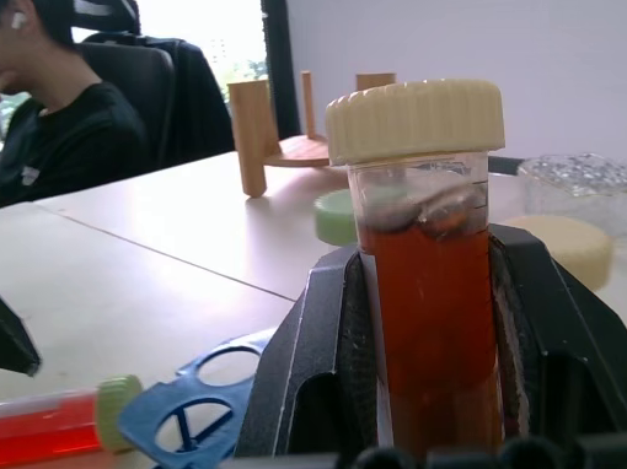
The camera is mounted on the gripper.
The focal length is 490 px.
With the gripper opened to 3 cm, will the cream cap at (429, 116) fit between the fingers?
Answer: yep
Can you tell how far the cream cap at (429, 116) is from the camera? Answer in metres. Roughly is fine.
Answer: 0.08 m
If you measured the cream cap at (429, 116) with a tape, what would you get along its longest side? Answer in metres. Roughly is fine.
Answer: 0.03 m
